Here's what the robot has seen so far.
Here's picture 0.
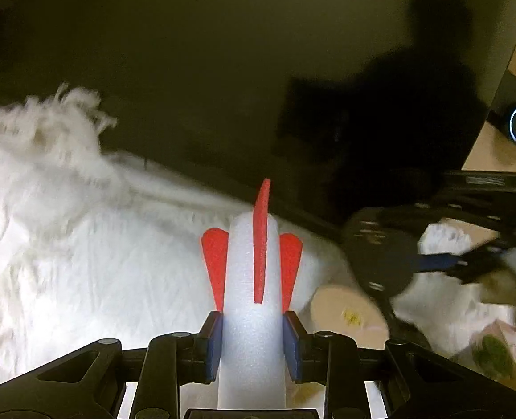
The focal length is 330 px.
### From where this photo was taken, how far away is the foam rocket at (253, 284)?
Around 5.5 inches.

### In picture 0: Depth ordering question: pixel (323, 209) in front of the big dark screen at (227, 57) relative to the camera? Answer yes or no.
No.

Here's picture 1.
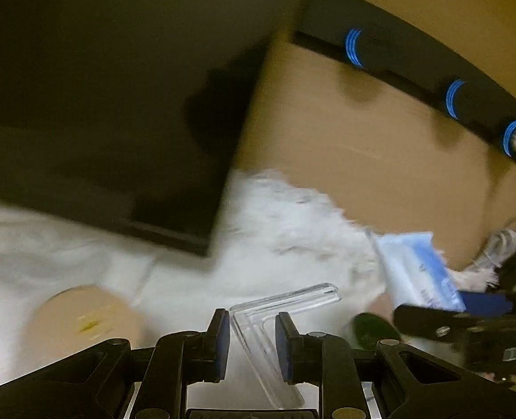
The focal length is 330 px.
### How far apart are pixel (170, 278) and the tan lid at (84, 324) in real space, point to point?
Around 6.9 inches.

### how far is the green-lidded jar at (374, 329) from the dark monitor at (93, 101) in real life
Around 13.3 inches.

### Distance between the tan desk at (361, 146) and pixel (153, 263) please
Around 11.9 inches.

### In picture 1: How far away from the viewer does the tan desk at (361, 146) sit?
Around 16.8 inches.

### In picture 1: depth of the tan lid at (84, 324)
Around 7.3 inches.

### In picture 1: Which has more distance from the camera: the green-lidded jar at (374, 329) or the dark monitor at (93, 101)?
The green-lidded jar.

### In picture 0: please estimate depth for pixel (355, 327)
Around 9.3 inches.

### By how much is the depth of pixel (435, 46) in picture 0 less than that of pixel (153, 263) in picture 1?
3.6 inches.

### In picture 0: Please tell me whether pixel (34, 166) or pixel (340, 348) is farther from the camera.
Pixel (34, 166).

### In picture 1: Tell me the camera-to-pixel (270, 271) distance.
Around 15.7 inches.

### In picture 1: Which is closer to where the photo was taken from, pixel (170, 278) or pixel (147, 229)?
Pixel (147, 229).

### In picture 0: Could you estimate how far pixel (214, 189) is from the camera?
Around 14.3 inches.

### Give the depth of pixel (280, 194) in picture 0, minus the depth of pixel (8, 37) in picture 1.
5.6 inches.

